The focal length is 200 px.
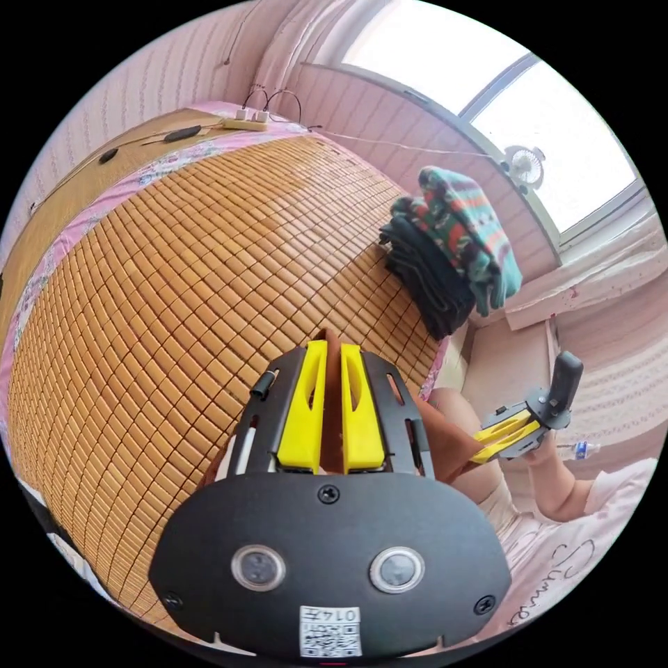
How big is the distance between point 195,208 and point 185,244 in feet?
0.333

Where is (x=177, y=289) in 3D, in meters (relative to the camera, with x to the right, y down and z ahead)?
(-0.252, -0.081, 0.242)

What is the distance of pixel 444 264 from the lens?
0.323 meters

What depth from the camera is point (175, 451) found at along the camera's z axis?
7.22 inches

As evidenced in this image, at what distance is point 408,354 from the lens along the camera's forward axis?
362 mm

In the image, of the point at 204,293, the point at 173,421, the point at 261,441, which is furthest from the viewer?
the point at 204,293

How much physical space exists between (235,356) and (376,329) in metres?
0.240

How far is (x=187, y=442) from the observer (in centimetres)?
19.6

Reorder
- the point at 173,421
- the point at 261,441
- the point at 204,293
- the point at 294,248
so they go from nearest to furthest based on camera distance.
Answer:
the point at 261,441
the point at 173,421
the point at 204,293
the point at 294,248

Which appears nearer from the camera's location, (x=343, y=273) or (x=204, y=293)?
(x=204, y=293)

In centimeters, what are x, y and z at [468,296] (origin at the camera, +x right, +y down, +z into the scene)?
(25.7, -8.8, 32.7)

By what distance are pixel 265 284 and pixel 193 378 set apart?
18.1cm

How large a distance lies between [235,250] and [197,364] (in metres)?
0.201

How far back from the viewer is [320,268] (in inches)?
13.59

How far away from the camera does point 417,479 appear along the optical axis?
48 millimetres

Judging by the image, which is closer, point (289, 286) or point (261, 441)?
point (261, 441)

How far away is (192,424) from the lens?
0.208 m

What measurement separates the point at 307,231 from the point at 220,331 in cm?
25.6

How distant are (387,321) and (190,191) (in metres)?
0.524

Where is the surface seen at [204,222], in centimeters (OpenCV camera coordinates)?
(-25.4, -22.6, 28.1)

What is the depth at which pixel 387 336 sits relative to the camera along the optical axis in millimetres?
355

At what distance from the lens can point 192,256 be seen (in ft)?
0.857

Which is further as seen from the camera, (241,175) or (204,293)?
(241,175)
